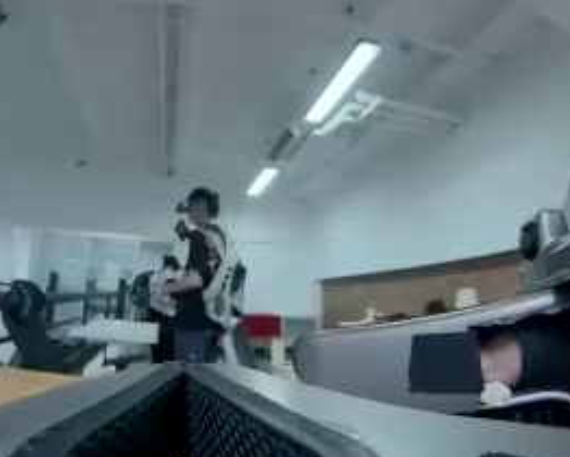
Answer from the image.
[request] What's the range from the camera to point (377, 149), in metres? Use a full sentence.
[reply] The z-distance from the camera to point (377, 149) is 4.80 meters.
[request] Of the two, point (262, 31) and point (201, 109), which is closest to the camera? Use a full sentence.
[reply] Of point (262, 31) and point (201, 109), nearest the camera position is point (262, 31).
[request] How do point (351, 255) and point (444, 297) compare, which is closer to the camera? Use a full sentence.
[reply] Between point (444, 297) and point (351, 255), the nearer to the camera turns out to be point (444, 297).
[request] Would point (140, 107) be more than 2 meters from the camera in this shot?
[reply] yes
